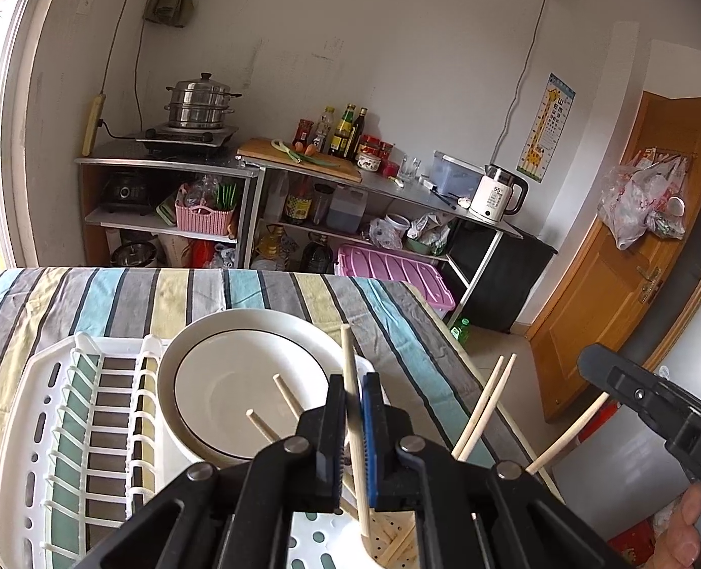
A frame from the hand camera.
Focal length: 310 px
(1) Which would the camera see as farther away: pixel (307, 563) or pixel (160, 342)?
Solution: pixel (160, 342)
(2) Tell me the distance from the viewpoint to pixel (456, 232). [centimetres]
Solution: 163.2
(3) I'd like to know the distance between pixel (307, 563) and pixel (456, 232). [centimetres]
Solution: 166.9
(4) Estimate the camera's range to pixel (430, 44). [centimetres]
Solution: 113.7
(5) Who's closer to the camera, pixel (333, 136) or pixel (379, 314)?
Solution: pixel (379, 314)
(6) I'd like the distance from the camera to pixel (564, 425). [centimetres]
Solution: 131.9
